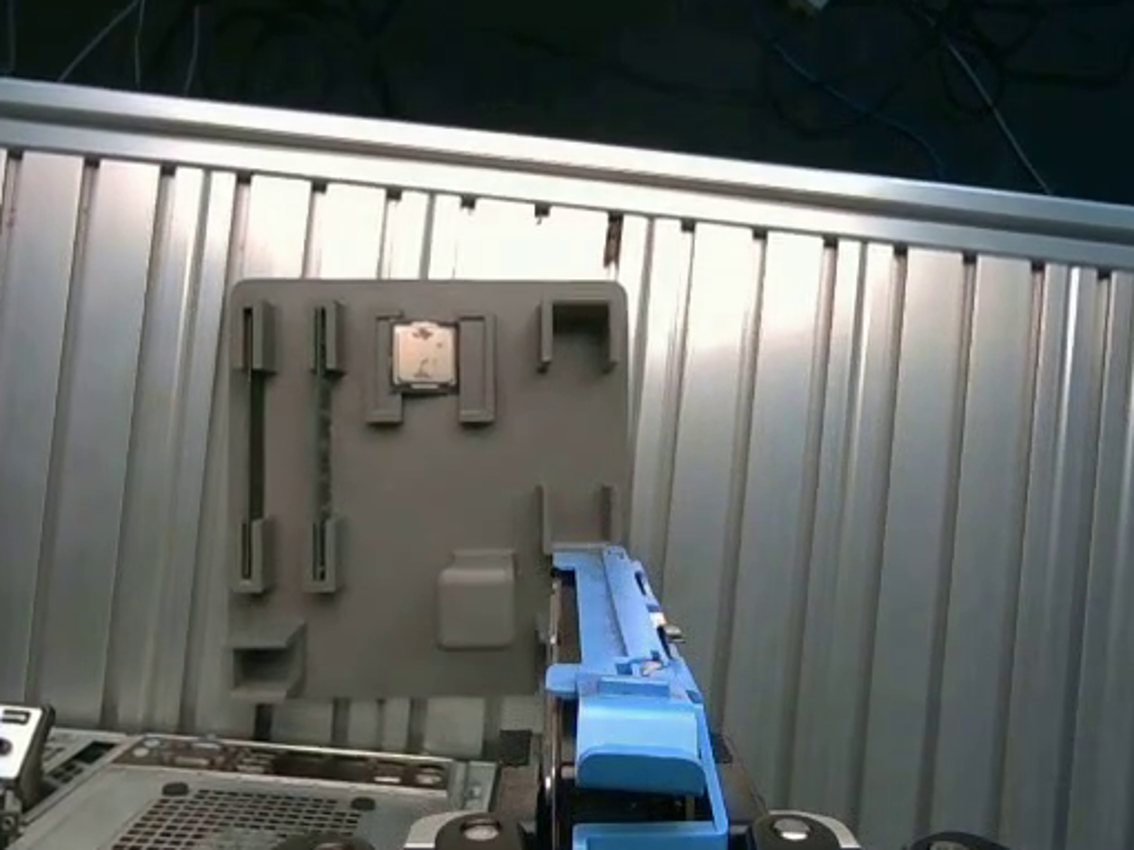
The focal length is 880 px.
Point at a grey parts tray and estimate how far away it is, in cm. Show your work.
Position in the image: (429, 429)
Edge pixels: (429, 282), (429, 695)
Span in the image = 695 − 282 = 413 px
Actual span ≈ 21.5 cm
Distance = focal length × actual span / span in the image = 880 × 21.5 / 413 = 45.8 cm
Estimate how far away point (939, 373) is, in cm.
48.7
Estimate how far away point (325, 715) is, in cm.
45.8
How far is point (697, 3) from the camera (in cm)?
132.3
